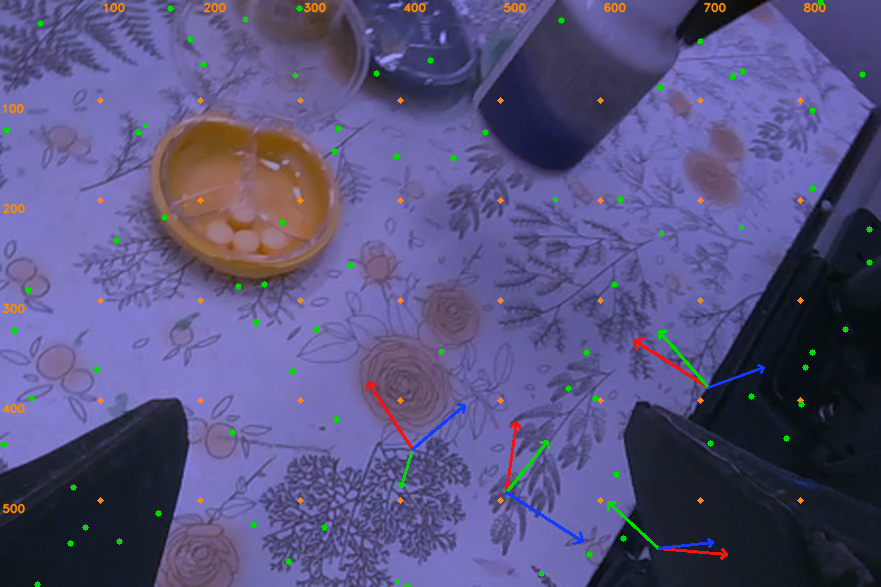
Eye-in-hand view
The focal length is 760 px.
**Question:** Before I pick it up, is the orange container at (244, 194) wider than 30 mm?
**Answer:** Yep.

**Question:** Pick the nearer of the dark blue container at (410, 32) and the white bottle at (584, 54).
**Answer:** The white bottle.

